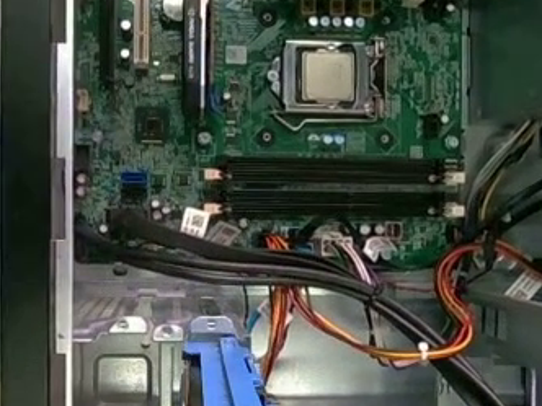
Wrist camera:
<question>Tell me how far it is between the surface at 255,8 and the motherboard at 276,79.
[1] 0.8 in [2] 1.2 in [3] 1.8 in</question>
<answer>[3] 1.8 in</answer>
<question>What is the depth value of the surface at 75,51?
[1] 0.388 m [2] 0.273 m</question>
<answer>[1] 0.388 m</answer>
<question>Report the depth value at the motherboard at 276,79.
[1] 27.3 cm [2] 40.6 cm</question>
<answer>[2] 40.6 cm</answer>
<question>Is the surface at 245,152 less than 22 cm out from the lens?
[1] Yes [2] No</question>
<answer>[2] No</answer>
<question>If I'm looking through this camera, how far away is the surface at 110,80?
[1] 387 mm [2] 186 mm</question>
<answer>[1] 387 mm</answer>
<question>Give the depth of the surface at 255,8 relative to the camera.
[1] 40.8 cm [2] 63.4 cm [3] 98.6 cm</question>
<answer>[1] 40.8 cm</answer>
